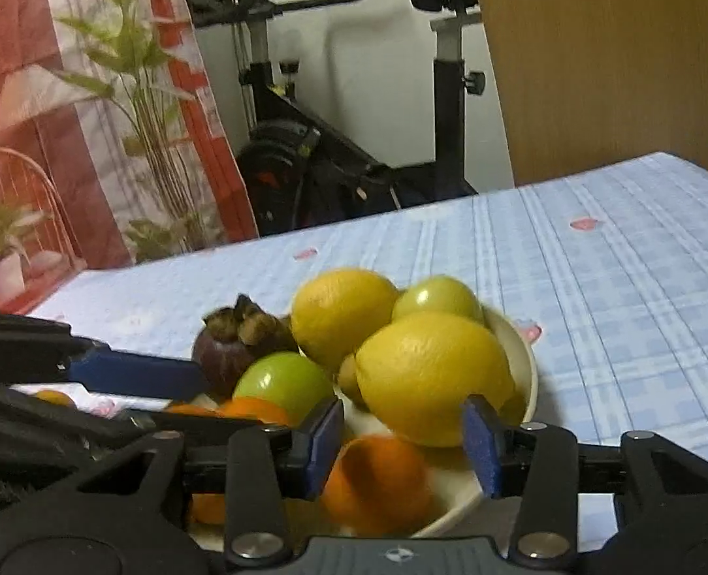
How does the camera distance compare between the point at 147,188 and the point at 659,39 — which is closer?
the point at 659,39

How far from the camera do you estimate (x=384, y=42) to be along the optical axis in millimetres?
1273

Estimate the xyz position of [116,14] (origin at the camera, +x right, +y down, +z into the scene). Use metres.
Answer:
(-0.602, -0.667, 0.963)

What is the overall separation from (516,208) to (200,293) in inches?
12.62

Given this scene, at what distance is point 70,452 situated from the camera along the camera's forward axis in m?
0.10

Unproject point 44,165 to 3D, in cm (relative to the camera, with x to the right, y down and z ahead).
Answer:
(-70.1, -26.9, 91.0)

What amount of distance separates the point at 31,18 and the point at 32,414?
115.7 centimetres

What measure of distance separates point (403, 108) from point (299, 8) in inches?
17.04

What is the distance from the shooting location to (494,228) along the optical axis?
0.41 metres

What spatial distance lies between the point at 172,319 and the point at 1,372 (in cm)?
28.8

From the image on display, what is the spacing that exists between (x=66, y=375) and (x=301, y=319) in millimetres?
125

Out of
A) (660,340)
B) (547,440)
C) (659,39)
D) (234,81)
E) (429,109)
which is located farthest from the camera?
(234,81)

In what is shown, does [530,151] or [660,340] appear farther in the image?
[530,151]

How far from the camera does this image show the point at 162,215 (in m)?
1.16

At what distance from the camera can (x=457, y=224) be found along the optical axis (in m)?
0.45

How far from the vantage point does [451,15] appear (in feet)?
2.82

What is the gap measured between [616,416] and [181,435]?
0.18m

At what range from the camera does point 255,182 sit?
4.650 feet

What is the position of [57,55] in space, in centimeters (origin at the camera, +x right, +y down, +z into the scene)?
(-69.5, -52.5, 87.7)

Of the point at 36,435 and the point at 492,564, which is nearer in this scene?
the point at 492,564

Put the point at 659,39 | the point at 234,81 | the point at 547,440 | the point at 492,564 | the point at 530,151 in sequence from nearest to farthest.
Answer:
the point at 492,564 → the point at 547,440 → the point at 659,39 → the point at 530,151 → the point at 234,81

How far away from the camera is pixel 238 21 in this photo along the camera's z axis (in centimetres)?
97.7

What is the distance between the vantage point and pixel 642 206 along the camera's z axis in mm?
366
